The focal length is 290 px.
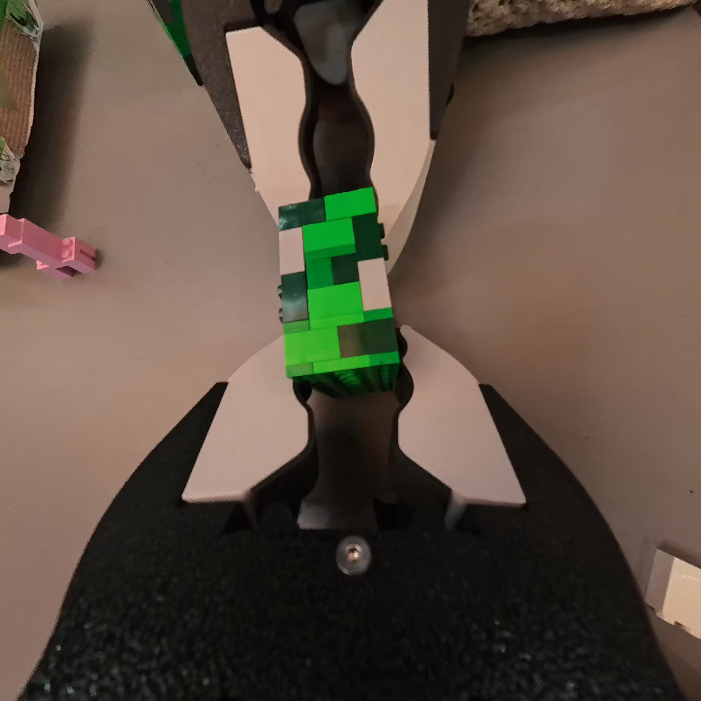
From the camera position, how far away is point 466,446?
0.240ft

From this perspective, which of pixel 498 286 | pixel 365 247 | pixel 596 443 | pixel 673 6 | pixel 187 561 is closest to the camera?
pixel 187 561

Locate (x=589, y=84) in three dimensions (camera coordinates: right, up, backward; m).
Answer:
(0.137, 0.153, -0.169)

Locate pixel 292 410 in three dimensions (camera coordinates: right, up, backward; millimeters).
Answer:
(-16, -17, -83)

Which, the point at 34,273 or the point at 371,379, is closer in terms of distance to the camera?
the point at 371,379

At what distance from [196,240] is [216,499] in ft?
0.548

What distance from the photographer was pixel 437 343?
14.4cm

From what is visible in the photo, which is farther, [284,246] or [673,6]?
[673,6]

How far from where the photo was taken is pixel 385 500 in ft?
0.424

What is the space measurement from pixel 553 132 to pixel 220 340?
0.218 metres

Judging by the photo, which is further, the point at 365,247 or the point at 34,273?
the point at 34,273

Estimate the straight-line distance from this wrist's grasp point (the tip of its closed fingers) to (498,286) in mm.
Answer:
77

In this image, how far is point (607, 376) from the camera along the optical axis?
0.130 m

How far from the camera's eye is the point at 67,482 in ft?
0.494

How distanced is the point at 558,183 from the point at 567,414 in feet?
0.398

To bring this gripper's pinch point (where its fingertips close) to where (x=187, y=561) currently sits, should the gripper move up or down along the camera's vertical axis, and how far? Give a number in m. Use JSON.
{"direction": "down", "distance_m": 0.044}

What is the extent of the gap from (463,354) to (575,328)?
0.171 ft

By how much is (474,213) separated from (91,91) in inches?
12.03

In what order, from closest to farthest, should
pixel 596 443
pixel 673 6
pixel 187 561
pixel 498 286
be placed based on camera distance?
pixel 187 561, pixel 596 443, pixel 498 286, pixel 673 6

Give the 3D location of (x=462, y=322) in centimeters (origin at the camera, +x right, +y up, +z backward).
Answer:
(5.5, 1.4, -14.5)

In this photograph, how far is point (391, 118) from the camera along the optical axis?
108mm

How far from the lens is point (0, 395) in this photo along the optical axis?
169 mm

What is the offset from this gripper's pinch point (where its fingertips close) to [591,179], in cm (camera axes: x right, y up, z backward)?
(12.6, 8.1, -1.0)

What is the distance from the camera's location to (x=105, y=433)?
0.508 feet

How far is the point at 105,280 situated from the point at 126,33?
0.229 metres

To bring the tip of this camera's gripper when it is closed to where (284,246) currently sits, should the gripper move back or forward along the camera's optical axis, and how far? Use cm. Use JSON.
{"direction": "back", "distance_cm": 5.0}

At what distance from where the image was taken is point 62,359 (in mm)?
170
